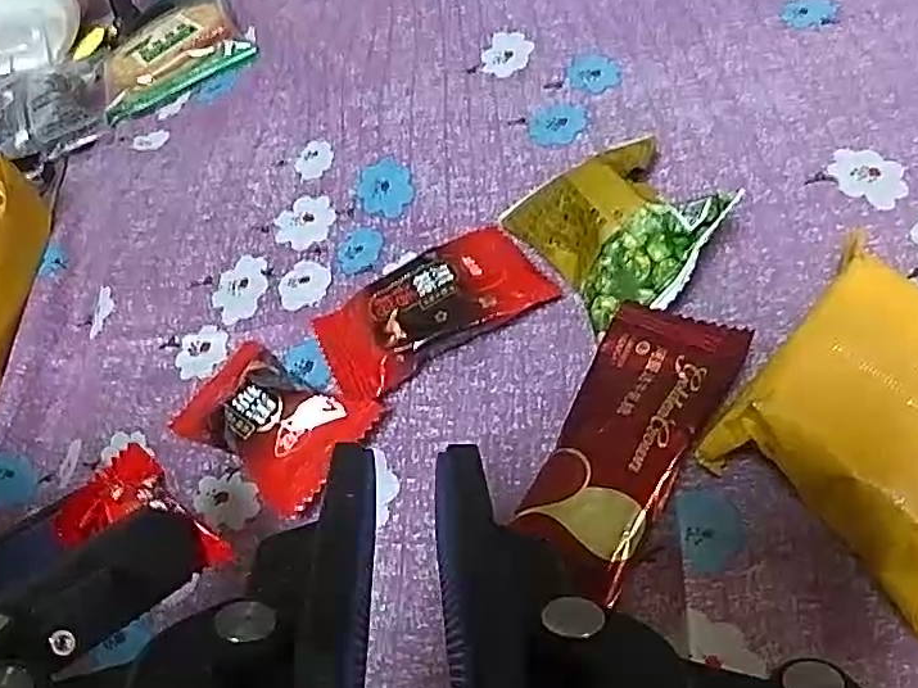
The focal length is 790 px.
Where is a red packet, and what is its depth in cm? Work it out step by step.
Position in the image: (473, 280)
Edges: (328, 366), (525, 255)
Size in pixels = √((525 - 328)² + (366 - 255)²) = 226 px
Physical size ≈ 6.3 cm
Distance = focal length · physical size / size in pixels = 790 · 6.3 / 226 = 22.0 cm
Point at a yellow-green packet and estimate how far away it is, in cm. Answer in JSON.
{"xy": [622, 245], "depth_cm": 18.9}
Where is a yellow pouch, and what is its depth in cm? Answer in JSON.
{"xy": [900, 420], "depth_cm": 12.5}
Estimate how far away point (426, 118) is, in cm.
28.6
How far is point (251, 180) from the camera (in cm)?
30.0
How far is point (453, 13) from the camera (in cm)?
33.3
